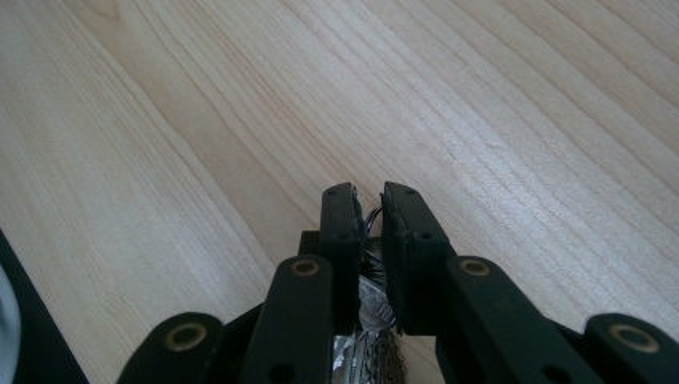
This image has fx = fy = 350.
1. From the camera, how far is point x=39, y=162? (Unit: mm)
153
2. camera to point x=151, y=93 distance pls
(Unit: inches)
5.8
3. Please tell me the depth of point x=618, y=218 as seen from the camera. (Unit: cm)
10.8
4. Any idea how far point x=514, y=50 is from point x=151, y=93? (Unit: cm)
14.3
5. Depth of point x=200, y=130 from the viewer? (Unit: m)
0.140
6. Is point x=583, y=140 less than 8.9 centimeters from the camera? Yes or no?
no
